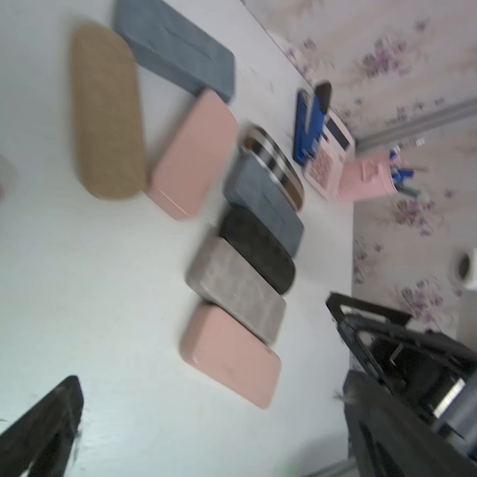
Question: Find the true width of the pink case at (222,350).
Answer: 6.9cm.

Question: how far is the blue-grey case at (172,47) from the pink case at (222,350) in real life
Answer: 33.8cm.

